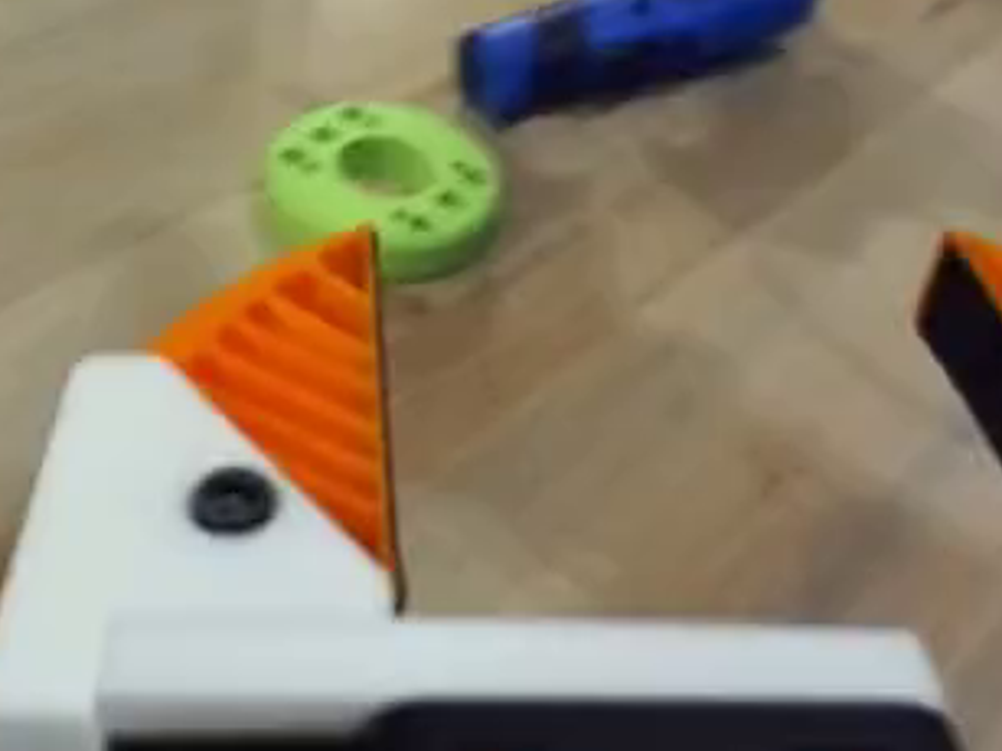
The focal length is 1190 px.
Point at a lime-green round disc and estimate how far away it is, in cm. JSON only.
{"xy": [376, 164], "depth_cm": 46.9}
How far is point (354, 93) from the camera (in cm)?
52.1
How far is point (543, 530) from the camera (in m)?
0.360
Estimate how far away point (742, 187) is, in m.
0.505
